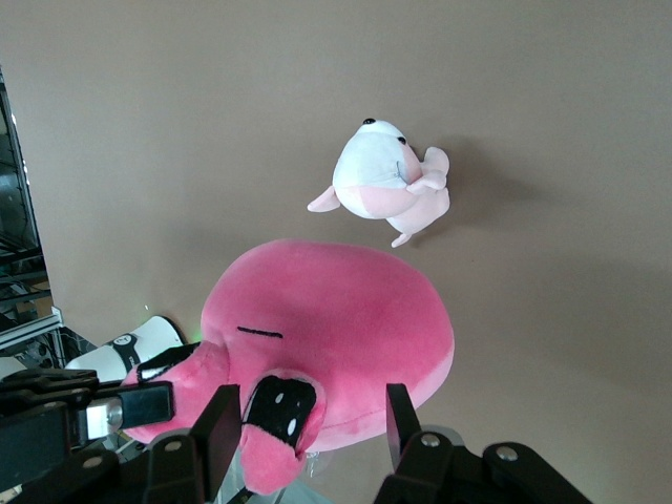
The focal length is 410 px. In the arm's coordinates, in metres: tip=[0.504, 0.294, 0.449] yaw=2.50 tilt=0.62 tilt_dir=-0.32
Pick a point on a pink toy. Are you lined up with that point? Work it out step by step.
Pink toy: pixel (311, 324)
Where the gripper would land if lowered vertically: (408, 314)
Gap right in the picture ≈ -0.038 m
Gap up in the picture ≈ 0.001 m
Picture right, in the arm's axes = (cos(yaw), sin(yaw)) = (cos(2.50), sin(2.50)) = (-0.801, 0.598)
Picture up, in the arm's axes = (-sin(yaw), cos(yaw)) = (-0.598, -0.801)
Move = gap right * picture right + gap up * picture up = -0.038 * (-0.801, 0.598) + 0.001 * (-0.598, -0.801) = (0.030, -0.024) m
Target = tip + move = (0.504, 0.294) + (0.030, -0.024) = (0.534, 0.270) m
Distance to move = sqrt(0.030^2 + (-0.024)^2) = 0.038 m
Lined up (within 0.02 m)? 0.038 >= 0.02, so no
